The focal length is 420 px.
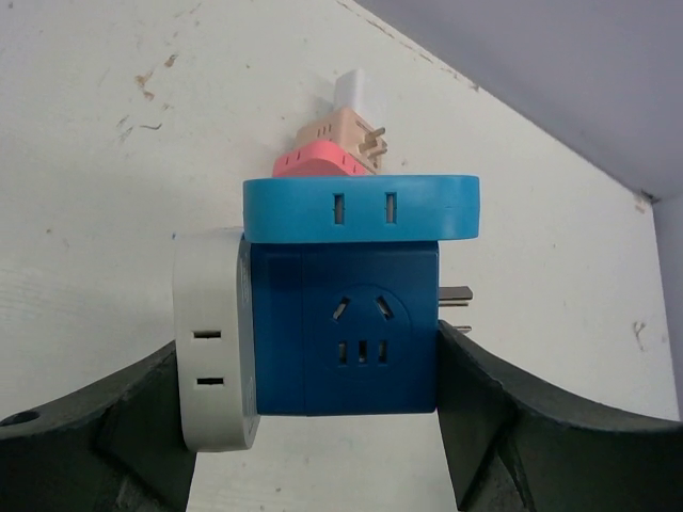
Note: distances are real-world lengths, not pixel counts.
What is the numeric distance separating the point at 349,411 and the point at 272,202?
2.80 inches

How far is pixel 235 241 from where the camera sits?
115mm

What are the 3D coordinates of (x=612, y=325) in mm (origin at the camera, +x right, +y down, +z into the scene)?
(373, 94, 582)

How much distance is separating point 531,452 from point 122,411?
7.7 centimetres

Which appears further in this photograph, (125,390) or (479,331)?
(479,331)

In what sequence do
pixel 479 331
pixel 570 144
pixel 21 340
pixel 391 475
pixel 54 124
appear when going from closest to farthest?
1. pixel 21 340
2. pixel 54 124
3. pixel 391 475
4. pixel 479 331
5. pixel 570 144

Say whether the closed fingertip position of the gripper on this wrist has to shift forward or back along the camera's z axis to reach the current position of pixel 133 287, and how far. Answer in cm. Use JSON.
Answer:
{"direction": "forward", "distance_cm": 14.2}

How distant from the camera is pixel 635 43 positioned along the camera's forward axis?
20.20 inches

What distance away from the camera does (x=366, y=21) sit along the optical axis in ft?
1.592

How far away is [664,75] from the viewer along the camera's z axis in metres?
0.546

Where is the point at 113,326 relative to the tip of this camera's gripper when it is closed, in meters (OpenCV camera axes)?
(-0.150, 0.021, 0.129)

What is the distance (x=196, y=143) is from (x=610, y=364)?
1.893 ft

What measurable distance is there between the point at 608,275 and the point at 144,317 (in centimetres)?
62.0

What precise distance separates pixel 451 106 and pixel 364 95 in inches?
7.79

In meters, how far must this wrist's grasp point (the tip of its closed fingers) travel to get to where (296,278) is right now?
0.032

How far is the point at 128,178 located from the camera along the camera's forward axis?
12.06 inches

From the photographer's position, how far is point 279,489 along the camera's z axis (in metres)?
0.304

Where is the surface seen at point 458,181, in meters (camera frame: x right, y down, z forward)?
(0.028, -0.020, 0.106)

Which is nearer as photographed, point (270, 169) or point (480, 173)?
point (270, 169)

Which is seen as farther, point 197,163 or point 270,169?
point 270,169

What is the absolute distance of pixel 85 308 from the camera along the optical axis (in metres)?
0.272

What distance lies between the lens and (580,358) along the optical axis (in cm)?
52.6

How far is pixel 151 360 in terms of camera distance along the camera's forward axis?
0.356 ft

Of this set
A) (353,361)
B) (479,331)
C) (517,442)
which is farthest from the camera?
(479,331)

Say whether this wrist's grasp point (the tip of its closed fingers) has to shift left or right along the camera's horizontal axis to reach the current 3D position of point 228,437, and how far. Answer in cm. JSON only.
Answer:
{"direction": "left", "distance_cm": 2.4}

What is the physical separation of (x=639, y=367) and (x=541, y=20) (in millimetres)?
492

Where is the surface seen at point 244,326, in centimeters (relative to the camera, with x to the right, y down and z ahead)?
(-2.9, 1.9, 11.6)
